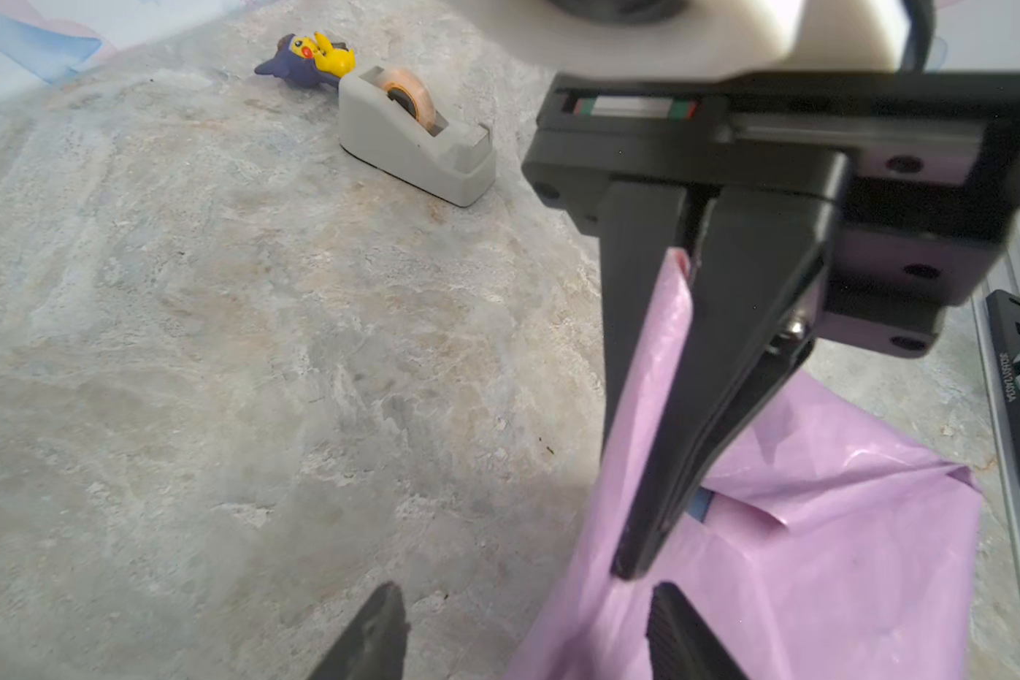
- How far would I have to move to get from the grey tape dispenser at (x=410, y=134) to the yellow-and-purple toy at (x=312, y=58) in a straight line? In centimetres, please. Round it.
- Approximately 13 cm.
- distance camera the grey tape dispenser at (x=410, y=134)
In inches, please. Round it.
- 14 in, roughly.
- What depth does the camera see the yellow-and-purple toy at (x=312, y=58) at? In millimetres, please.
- I'd say 398 mm.
